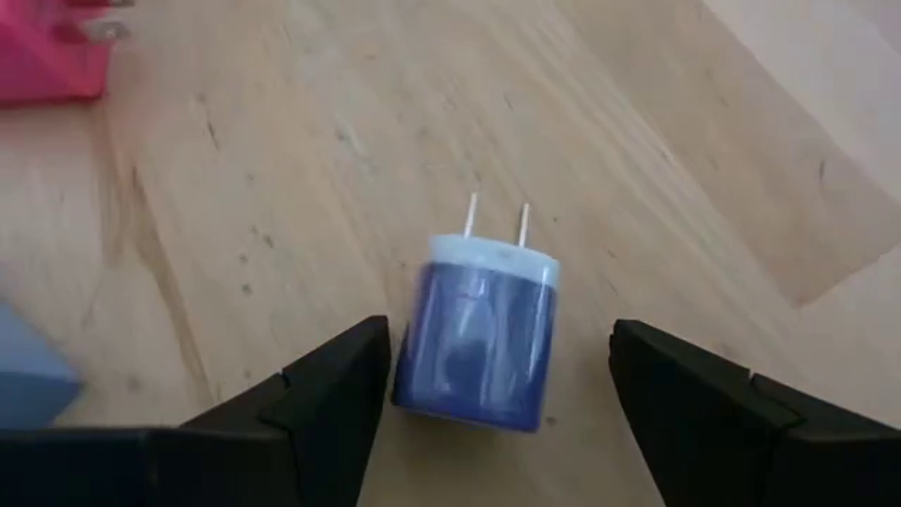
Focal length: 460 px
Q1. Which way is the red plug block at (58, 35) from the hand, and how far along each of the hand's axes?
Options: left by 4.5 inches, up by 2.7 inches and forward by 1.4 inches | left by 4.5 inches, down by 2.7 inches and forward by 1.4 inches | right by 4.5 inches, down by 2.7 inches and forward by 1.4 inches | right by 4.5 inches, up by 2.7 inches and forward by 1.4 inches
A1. left by 4.5 inches, up by 2.7 inches and forward by 1.4 inches

